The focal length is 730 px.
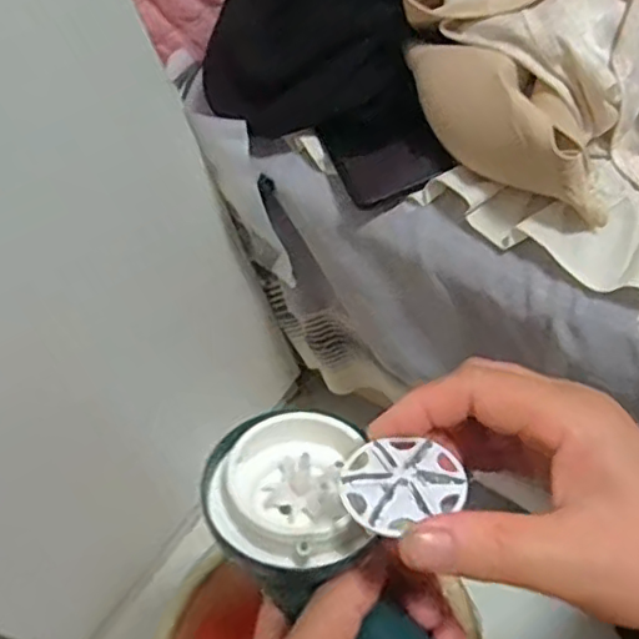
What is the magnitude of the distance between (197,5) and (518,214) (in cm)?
30.6

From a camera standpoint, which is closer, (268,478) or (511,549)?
(511,549)

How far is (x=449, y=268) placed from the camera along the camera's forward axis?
1.620ft

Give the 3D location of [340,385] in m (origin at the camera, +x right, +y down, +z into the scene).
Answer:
(0.023, 0.064, 0.765)

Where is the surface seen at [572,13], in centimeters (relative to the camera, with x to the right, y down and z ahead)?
(15.9, -19.3, 42.8)

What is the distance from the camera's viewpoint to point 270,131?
0.54m

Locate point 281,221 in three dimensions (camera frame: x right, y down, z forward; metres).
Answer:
(-0.029, -0.079, 0.589)

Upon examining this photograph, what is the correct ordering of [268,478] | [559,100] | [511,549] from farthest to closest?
[559,100] > [268,478] > [511,549]

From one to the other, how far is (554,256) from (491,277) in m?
0.05

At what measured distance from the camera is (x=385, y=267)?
1.762ft

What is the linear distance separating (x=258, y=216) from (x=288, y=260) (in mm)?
49

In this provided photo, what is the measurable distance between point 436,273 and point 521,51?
6.30 inches

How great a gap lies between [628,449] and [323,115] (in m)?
0.36

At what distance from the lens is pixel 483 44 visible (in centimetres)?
44.3

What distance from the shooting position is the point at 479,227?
475mm

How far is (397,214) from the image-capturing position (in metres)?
0.51

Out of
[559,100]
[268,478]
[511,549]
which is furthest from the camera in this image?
[559,100]

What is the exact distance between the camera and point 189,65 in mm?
611

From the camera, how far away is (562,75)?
16.95 inches

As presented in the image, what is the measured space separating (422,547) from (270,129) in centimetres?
37.4

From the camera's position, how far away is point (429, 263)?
19.83 inches

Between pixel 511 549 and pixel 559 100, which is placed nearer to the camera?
pixel 511 549
